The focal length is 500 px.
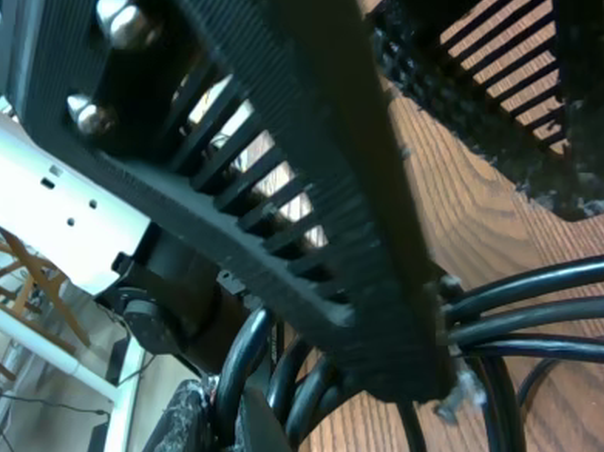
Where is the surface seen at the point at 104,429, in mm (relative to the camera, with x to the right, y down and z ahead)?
(-622, 643, 1504)

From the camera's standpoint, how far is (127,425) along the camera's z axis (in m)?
1.47

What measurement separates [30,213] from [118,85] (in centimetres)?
24.7

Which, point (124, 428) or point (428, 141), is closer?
point (428, 141)

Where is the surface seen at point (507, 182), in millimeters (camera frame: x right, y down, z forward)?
(161, -34, 422)

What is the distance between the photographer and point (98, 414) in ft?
5.14

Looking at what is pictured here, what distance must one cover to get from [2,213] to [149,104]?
253 mm

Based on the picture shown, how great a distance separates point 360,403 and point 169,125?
0.32 meters

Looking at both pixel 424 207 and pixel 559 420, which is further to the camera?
pixel 424 207

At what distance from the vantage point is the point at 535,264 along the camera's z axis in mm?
361

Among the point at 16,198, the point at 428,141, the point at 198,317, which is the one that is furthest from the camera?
the point at 428,141

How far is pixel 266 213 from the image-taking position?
80mm

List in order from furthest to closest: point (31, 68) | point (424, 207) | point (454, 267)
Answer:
point (424, 207), point (454, 267), point (31, 68)

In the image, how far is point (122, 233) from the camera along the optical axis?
0.30m

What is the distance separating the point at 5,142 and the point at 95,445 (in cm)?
148.7

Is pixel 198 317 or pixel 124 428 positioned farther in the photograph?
pixel 124 428

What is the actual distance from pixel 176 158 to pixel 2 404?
232.1 centimetres

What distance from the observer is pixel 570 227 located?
1.203ft

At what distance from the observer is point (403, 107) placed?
572 millimetres

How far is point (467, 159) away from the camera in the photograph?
464 millimetres

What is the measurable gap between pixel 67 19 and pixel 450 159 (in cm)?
44.2

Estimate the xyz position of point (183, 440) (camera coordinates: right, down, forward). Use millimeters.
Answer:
(-17, 30, 68)

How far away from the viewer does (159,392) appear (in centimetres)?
151.4
